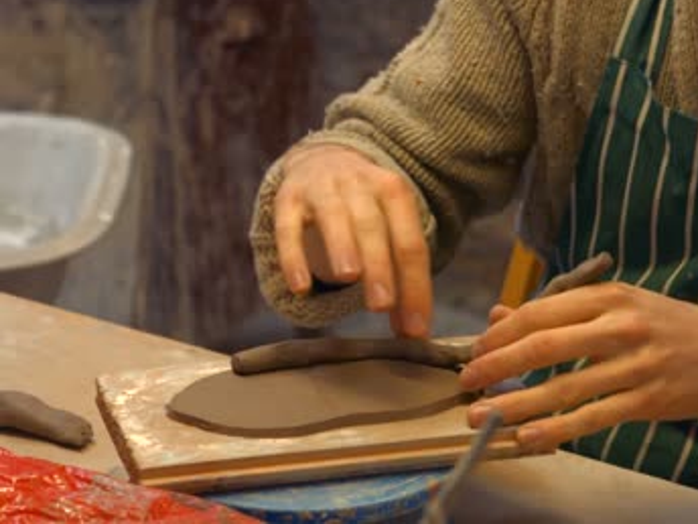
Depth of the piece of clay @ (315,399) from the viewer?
1.156 meters
